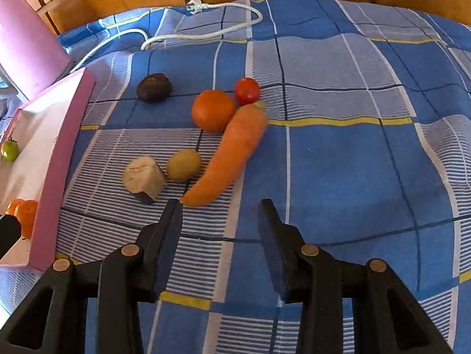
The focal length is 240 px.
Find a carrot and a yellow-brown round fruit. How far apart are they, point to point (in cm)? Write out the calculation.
Carrot: pixel (246, 127), depth ~ 18.4 cm
Yellow-brown round fruit: pixel (184, 164), depth ~ 18.1 cm
Difference across the image ~ 5.6 cm
Depth difference = 18.4 - 18.1 = 0.3 cm
Distance = sqrt(difference across the image**2 + depth difference**2) = sqrt(5.6**2 + 0.3**2) = 5.6 cm
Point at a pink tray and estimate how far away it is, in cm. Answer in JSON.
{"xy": [46, 125], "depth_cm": 30.2}
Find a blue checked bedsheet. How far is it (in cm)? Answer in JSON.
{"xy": [393, 149], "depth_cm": 16.2}
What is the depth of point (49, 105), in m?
0.339
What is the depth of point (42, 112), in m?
0.335
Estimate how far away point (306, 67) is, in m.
0.250
